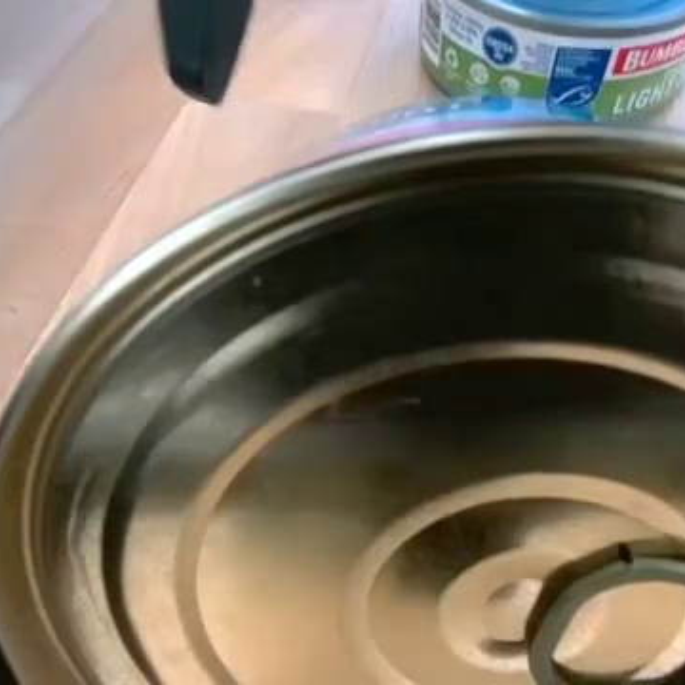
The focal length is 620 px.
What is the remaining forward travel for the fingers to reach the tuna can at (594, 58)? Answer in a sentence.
The remaining forward travel before the fingers are even with the tuna can at (594, 58) is 7.7 centimeters.

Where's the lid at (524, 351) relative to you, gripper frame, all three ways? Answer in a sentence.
The displacement from the fingertips to the lid at (524, 351) in the end-effector frame is 0.3 centimeters right, 3.3 centimeters up and 3.6 centimeters back.

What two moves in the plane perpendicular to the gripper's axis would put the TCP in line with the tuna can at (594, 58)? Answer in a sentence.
The sideways and vertical offset from the gripper's axis to the tuna can at (594, 58) is 4.1 centimeters right and 7.2 centimeters up.

